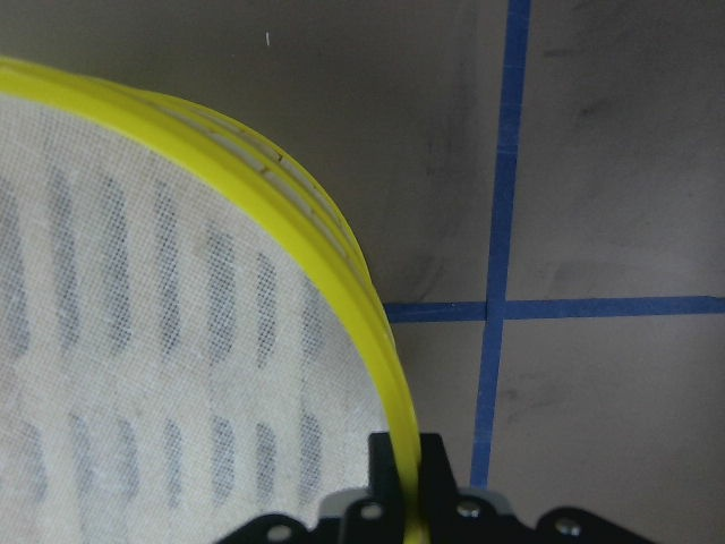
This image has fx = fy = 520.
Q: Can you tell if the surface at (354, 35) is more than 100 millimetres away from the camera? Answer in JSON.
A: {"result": true}
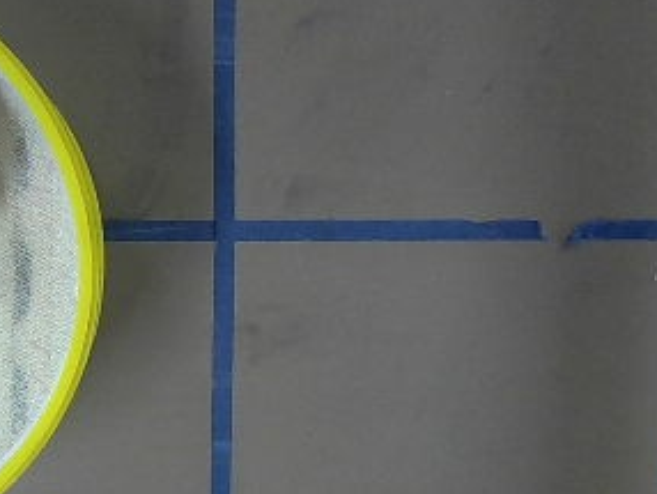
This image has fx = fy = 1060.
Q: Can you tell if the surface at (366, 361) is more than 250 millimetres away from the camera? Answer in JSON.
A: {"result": true}
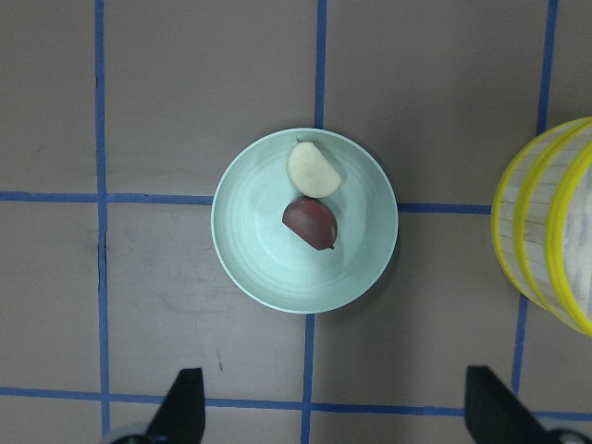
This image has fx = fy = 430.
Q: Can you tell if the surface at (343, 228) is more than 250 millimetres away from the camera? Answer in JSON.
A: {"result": true}
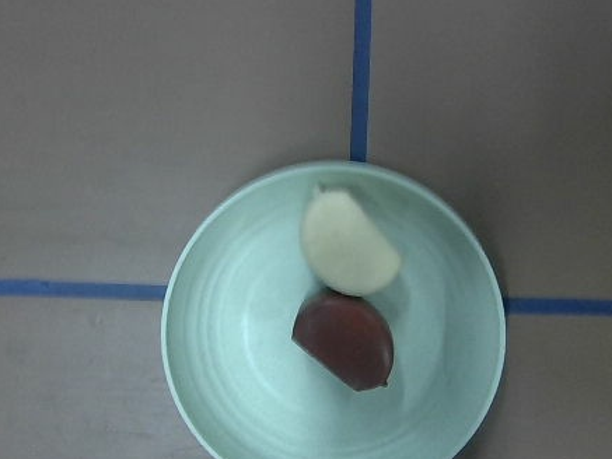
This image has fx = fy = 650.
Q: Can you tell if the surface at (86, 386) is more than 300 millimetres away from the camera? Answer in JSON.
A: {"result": true}
